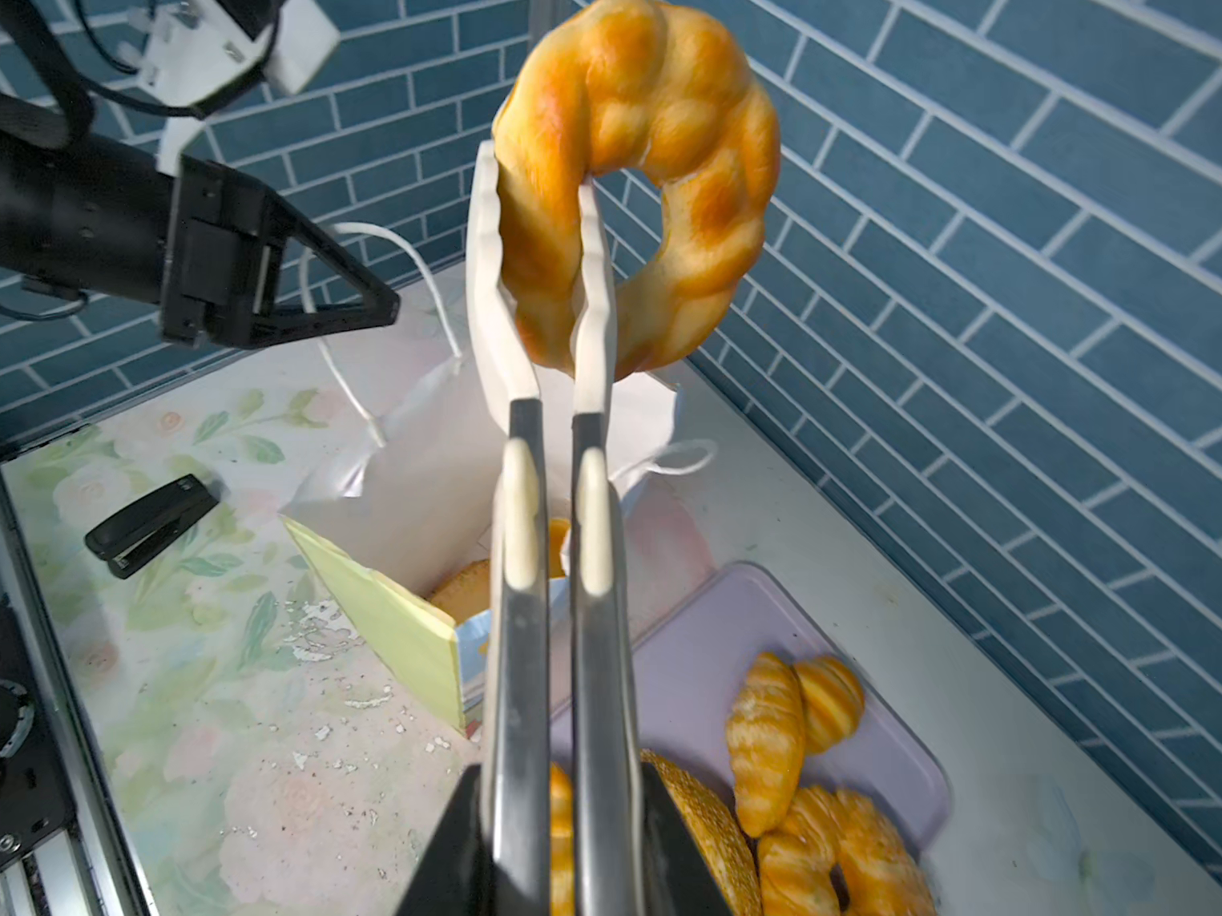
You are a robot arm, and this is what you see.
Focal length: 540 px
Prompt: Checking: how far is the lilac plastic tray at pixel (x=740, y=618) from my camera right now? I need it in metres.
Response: Roughly 0.56 m

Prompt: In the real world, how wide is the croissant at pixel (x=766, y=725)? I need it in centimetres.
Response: Roughly 6 cm

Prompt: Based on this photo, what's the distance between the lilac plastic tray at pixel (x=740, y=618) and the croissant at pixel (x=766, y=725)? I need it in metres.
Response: Roughly 0.13 m

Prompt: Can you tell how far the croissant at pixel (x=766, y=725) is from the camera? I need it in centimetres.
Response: Roughly 45 cm

